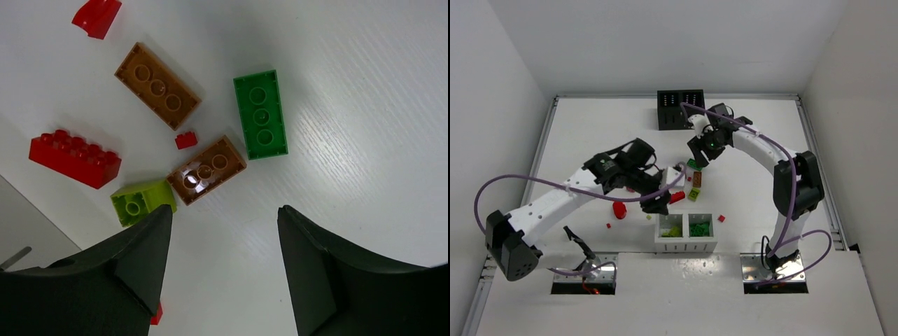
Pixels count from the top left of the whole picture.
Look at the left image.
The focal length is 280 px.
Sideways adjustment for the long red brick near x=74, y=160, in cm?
12.1 cm left
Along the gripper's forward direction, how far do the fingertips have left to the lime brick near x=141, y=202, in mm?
57 mm
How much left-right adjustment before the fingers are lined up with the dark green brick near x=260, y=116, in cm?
2.8 cm right
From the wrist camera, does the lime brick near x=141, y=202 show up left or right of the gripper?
left
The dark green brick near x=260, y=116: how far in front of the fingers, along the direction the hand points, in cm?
8.9 cm
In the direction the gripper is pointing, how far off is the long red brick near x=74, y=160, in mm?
72 mm
